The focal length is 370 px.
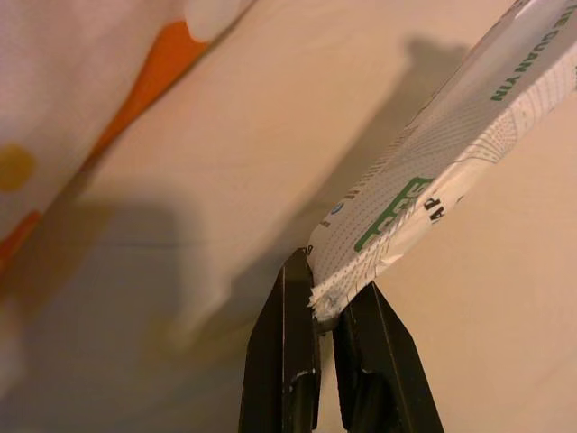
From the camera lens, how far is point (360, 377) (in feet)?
0.213

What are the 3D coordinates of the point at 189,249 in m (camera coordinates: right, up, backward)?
(-0.028, -0.010, -0.104)

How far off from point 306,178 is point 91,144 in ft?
0.208

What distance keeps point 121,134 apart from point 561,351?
14.7cm

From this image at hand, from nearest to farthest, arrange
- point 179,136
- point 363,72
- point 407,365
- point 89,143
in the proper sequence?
point 407,365 < point 89,143 < point 179,136 < point 363,72

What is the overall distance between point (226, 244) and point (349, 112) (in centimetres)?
6.6

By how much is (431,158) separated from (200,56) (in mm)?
89

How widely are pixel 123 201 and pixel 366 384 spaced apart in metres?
0.081

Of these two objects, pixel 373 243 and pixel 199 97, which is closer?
pixel 373 243

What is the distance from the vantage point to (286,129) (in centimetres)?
12.3

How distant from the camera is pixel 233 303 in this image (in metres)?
0.100

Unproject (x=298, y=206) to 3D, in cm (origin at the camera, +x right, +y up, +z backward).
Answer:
(0.4, 0.3, -11.4)

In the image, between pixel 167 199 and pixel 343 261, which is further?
pixel 167 199

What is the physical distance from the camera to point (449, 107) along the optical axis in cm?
9.7

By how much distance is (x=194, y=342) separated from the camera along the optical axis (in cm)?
9.6

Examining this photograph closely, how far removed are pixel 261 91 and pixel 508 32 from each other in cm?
8.1

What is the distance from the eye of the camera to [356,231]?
79mm

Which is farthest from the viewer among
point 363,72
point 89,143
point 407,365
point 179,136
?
point 363,72

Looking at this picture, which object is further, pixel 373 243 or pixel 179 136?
pixel 179 136

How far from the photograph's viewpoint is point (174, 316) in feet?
0.320

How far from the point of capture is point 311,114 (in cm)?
12.7

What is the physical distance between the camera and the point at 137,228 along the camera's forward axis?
0.103 m

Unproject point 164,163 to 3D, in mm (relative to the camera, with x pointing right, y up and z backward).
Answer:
(-37, 16, -109)
